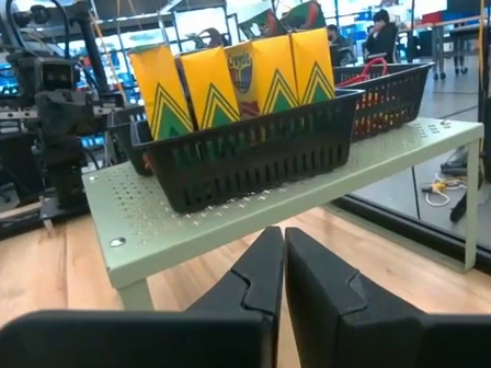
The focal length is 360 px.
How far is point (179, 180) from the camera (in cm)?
21.9
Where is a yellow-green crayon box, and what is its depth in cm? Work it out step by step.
Position in the image: (170, 121)
Edges: (143, 96), (181, 85)
Apparent span = sqrt((181 - 143)^2 + (96 - 85)^2) = 40 px
True span: about 2.5 cm
Distance from the camera = focal length * true span / apparent span = 360 * 2.5 / 40 = 22.5 cm
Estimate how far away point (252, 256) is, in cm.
8.2
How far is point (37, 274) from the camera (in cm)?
49.5
